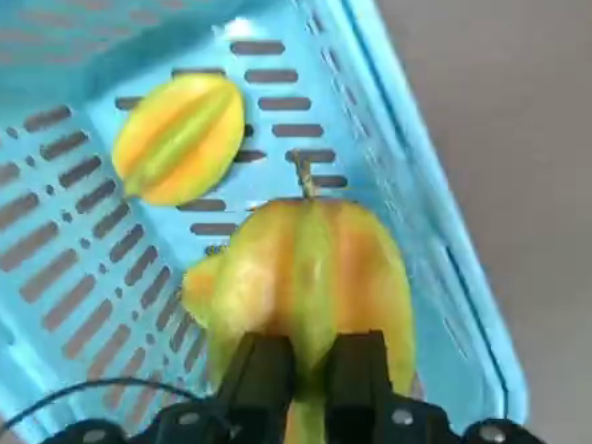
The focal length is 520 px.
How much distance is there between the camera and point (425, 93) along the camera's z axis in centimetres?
36.9

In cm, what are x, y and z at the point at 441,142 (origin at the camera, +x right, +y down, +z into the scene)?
(11.1, -6.1, 38.2)

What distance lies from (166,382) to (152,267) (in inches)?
3.16

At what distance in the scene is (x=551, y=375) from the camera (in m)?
0.457

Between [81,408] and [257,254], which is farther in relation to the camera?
[81,408]

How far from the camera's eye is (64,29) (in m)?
0.259

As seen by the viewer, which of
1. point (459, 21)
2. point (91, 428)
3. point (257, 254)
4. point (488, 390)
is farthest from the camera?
point (459, 21)

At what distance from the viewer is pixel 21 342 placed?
0.259 meters

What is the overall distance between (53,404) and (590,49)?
1.324 ft

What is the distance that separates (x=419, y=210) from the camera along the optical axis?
221mm

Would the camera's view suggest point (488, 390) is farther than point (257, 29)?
No

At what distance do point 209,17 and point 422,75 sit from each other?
0.154 m

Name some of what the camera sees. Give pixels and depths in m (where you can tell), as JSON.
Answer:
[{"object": "yellow star fruit", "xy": [302, 277]}, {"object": "blue plastic basket", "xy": [369, 31], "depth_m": 0.186}]

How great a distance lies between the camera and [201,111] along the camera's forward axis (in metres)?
0.341

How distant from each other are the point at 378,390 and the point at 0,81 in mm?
263

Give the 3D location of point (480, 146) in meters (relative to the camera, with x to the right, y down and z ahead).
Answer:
(0.142, -0.058, 0.382)

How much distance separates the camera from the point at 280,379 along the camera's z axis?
0.122 m

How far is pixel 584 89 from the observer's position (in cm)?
36.2
